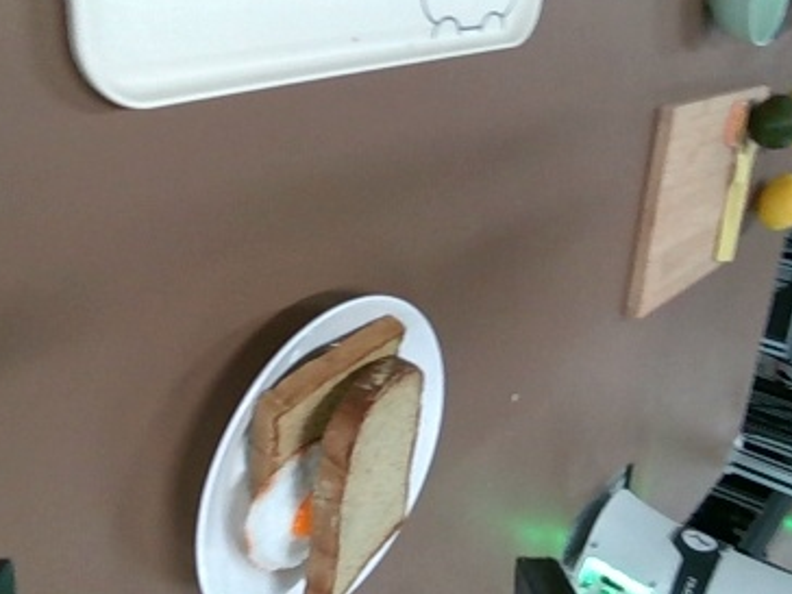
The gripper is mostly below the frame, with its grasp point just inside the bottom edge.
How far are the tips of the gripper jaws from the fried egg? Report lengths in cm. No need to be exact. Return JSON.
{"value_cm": 34}

